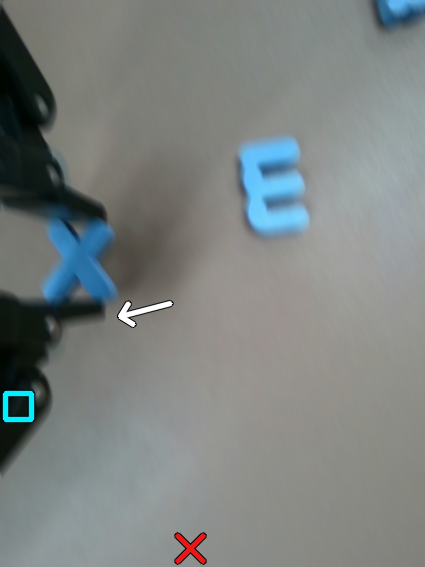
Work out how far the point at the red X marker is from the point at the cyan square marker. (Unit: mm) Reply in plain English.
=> The distance is about 119 mm.
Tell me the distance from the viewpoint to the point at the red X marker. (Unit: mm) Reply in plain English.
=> 169 mm or so.
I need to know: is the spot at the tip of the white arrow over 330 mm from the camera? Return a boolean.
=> False
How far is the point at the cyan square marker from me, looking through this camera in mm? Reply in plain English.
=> 100 mm from the camera.
